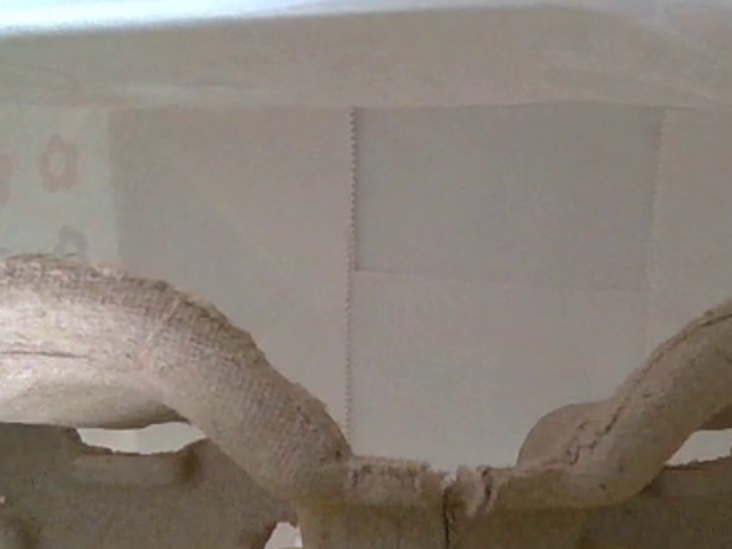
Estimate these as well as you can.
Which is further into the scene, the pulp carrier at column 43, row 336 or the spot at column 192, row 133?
The spot at column 192, row 133.

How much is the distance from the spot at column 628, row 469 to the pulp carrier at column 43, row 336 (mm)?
55 mm.

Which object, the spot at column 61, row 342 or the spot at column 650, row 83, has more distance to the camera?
The spot at column 650, row 83.

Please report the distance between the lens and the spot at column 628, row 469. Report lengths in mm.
69 mm.

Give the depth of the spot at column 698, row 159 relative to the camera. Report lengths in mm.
176 mm.

